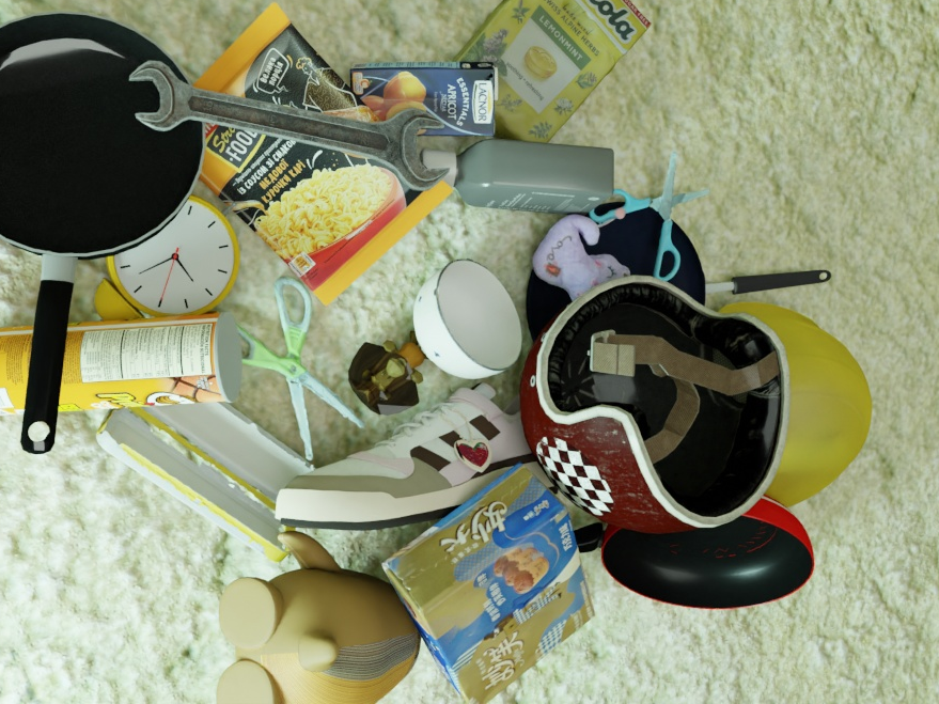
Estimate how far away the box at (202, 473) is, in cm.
87.9
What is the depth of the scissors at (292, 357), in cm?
90.8
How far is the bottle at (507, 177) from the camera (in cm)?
91.4
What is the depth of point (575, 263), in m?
0.940
